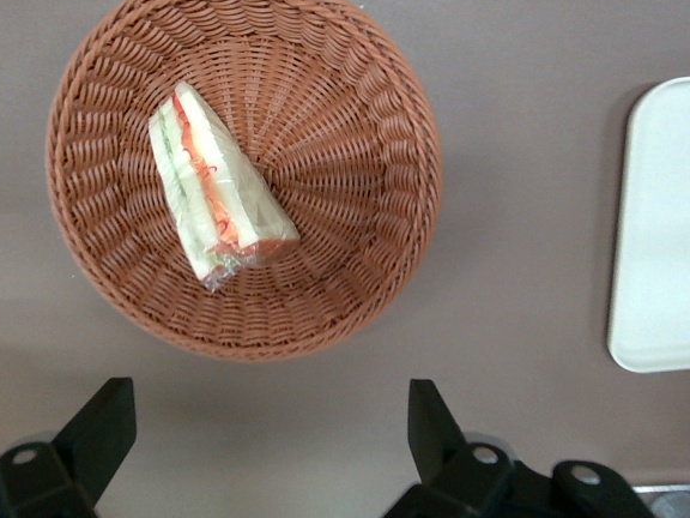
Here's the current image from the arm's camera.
Query: To move the sandwich toward the middle of the image, do I slide it left or right?
Result: Right.
Query: Which of the reddish-brown wicker basket at <368, 124> or the sandwich would be the wrong answer to 'which is smaller in real life?'
Result: The reddish-brown wicker basket.
Query: Hit the sandwich from its right side, as seen in the image: would it move toward the picture's middle?
Result: No.
